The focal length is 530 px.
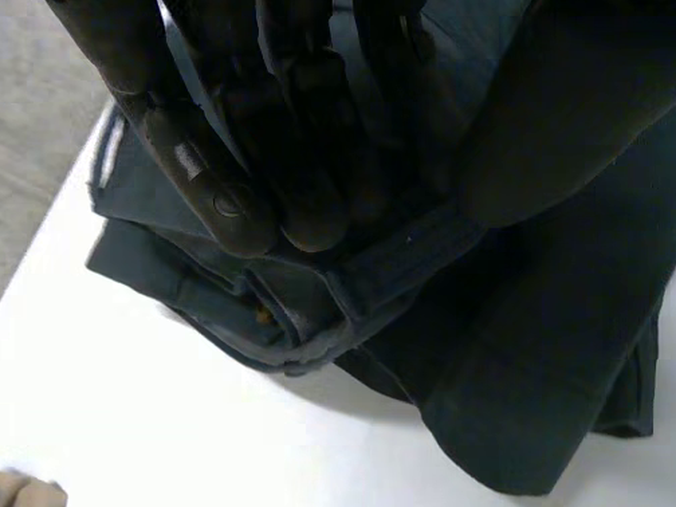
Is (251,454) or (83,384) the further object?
(83,384)

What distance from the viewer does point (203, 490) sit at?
27.6 cm

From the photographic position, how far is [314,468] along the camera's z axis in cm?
25.0

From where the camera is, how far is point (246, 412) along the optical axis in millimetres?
284

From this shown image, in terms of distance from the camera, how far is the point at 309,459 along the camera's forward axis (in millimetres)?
253

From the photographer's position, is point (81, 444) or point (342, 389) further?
point (81, 444)

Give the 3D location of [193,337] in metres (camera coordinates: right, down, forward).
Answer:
(-0.088, 0.052, 0.330)

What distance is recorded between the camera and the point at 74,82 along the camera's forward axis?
637 mm

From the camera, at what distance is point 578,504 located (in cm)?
19.2

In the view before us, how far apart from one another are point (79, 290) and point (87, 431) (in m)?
0.147

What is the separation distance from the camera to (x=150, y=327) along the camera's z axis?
0.361 m

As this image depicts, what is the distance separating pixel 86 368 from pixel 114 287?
0.063 metres

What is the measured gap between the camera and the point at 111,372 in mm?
368

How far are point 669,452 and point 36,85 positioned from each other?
681mm

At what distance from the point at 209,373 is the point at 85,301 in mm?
191

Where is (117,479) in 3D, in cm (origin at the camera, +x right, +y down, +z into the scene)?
(-12.9, 13.3, 31.5)

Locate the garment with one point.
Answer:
(545, 333)

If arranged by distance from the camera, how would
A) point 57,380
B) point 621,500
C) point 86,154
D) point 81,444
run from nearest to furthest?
point 621,500, point 81,444, point 57,380, point 86,154
